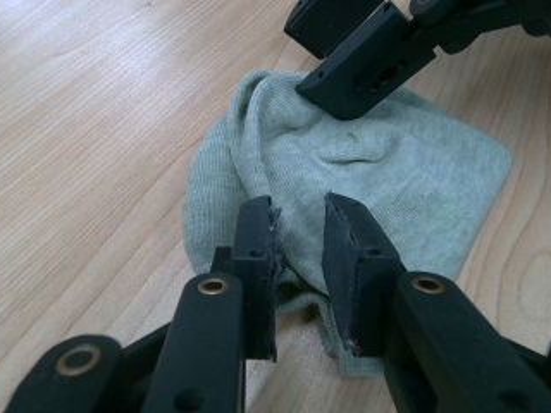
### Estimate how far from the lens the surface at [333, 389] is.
10.7 centimeters from the camera.

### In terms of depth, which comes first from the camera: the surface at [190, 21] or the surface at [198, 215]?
Closer: the surface at [198, 215]

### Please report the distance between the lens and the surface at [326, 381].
Roughly 10.8 centimeters from the viewpoint.

